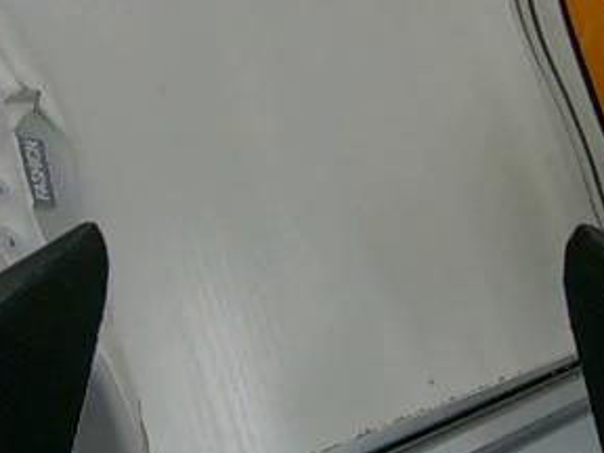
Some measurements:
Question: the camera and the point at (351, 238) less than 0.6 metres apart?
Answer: yes

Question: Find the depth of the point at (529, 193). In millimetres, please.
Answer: 436 millimetres

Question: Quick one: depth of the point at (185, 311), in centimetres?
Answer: 33.8 centimetres

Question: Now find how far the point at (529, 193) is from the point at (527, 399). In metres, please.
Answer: 0.107 metres

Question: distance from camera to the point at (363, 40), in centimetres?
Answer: 40.8 centimetres

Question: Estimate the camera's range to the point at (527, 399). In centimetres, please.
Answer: 40.4 centimetres

